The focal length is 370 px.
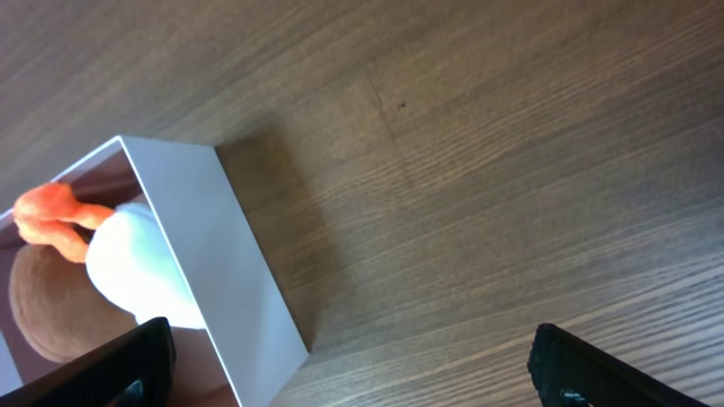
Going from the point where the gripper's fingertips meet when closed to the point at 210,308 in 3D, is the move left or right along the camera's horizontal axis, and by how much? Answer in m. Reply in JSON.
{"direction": "left", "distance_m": 0.088}

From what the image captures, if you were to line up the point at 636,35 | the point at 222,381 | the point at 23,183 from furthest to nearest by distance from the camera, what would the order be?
1. the point at 23,183
2. the point at 222,381
3. the point at 636,35

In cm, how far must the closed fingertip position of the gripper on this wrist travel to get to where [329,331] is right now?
21.1

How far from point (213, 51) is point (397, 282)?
24.1 cm

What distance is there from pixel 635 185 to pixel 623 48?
0.290 feet

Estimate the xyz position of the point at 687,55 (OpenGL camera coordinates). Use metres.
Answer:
(0.202, 0.090, -0.223)

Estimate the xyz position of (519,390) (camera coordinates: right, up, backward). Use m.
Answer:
(0.115, -0.134, -0.259)

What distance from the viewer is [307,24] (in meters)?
0.28

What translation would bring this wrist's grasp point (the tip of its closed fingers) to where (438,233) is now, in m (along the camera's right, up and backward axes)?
(0.058, 0.012, -0.172)

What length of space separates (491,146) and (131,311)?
0.941ft

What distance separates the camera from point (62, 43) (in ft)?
1.13

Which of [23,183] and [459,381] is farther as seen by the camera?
[23,183]

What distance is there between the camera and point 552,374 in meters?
0.09

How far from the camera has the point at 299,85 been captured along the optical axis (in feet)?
0.94

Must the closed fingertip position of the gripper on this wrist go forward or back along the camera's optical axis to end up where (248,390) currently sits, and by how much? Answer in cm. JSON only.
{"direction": "forward", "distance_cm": 12.8}

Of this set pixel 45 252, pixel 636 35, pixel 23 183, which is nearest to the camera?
pixel 636 35

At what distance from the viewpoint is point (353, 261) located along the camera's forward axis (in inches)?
11.20

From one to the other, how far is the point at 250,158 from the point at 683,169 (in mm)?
302

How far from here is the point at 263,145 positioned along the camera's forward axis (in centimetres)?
29.8

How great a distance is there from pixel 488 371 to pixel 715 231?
169mm

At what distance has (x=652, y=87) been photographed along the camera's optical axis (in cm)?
22.9

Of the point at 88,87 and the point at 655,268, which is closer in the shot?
the point at 655,268

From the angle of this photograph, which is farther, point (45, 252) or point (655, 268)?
point (45, 252)

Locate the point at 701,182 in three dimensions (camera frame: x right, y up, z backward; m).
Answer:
(0.213, 0.012, -0.225)

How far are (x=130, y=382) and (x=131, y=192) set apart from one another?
0.804 feet

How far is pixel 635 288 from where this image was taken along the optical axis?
237 millimetres

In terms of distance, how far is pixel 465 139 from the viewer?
259 mm
